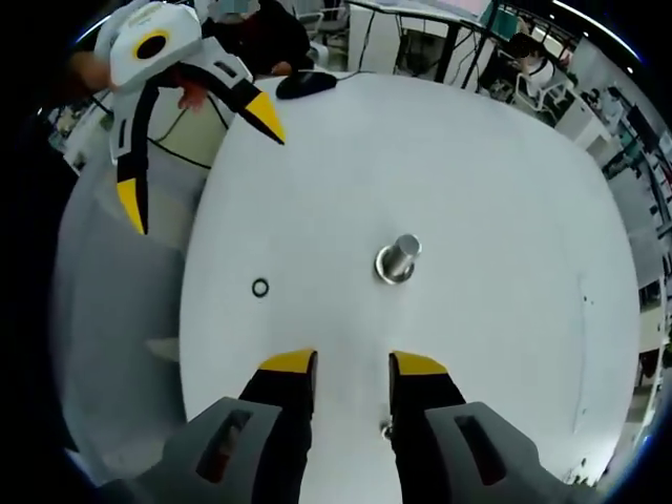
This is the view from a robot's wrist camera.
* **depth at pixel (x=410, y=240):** 15.1cm
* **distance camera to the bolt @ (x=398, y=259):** 16.2cm
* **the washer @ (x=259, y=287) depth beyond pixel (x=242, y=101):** 7.6cm
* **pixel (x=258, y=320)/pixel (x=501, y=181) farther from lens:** pixel (x=501, y=181)
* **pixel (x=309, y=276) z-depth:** 20.9cm
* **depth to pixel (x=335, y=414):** 16.7cm
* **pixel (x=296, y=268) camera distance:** 21.1cm
